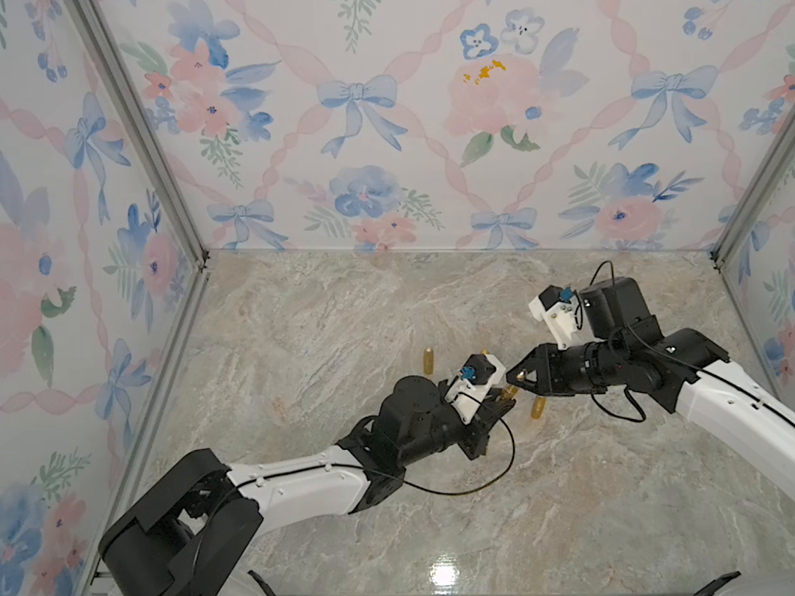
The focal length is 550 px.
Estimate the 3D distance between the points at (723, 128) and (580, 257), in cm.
36.8
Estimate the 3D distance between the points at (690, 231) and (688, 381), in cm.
79.8
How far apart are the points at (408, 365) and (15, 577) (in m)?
0.651
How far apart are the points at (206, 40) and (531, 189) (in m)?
0.658
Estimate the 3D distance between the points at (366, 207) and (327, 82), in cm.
28.5
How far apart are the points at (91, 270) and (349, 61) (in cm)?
54.6
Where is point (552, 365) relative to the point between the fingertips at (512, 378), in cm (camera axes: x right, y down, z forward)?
3.7, -2.8, -9.5
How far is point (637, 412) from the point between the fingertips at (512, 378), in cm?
18.6
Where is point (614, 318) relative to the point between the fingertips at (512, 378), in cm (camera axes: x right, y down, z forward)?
9.4, -8.9, -16.0
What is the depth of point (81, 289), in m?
0.860
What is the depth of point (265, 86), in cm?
97.1
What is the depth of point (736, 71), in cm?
94.5
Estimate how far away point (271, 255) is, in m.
1.232
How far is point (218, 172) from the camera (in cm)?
110.5
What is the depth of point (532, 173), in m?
1.110
